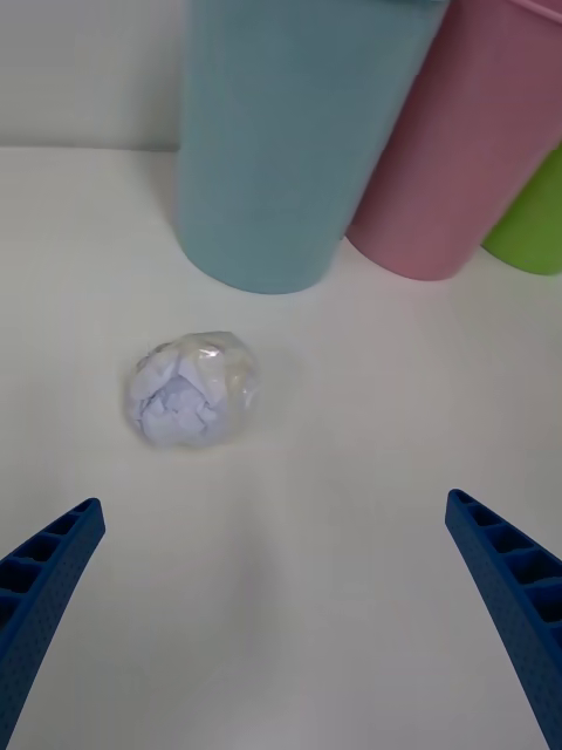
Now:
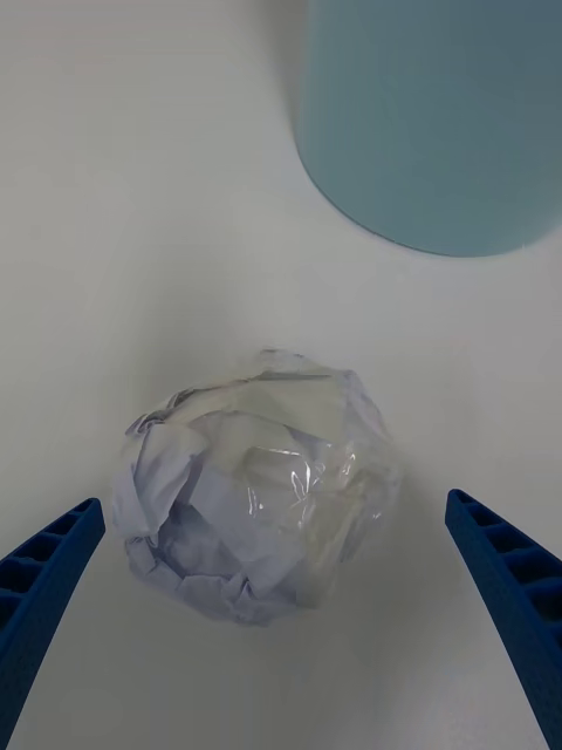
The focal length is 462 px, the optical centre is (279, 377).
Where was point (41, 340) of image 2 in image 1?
[49, 353]
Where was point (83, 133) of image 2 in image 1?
[41, 241]
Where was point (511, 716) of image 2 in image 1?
[335, 481]
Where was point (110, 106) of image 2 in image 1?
[55, 225]
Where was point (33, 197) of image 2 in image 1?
[19, 279]
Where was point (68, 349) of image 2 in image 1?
[68, 356]
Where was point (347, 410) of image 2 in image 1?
[234, 339]
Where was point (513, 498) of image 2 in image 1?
[322, 396]
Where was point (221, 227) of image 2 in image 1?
[143, 287]
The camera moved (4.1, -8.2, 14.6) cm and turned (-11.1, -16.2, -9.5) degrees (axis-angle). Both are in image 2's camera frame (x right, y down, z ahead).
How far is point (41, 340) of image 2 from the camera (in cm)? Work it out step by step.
In image 1: (49, 353)
Lens distortion: small
Corrected for the turn = (49, 353) rotated by (11.1, 16.2, 9.5) degrees = (204, 242)
Parallax in x = 204 - 41 = 163 px
Pixels from centre = 204 - 279 = -75 px
Depth = (focal length * move right - pixels from centre * move ahead) / parallax = (462 * 4.1 - (-75) * 14.6) / 163 = (1894.2 - (-1095)) / 163 = 2989.2 / 163 = 18.3 cm
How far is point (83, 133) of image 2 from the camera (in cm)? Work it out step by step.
In image 1: (41, 241)
Lens distortion: small
Corrected for the turn = (41, 241) rotated by (11.1, 16.2, 9.5) degrees = (208, 127)
Parallax in x = 208 - 83 = 125 px
Pixels from centre = 208 - 279 = -71 px
Depth = (focal length * move right - pixels from centre * move ahead) / parallax = (462 * 4.1 - (-71) * 14.6) / 125 = (1894.2 - (-1036.6)) / 125 = 2930.8 / 125 = 23.4 cm
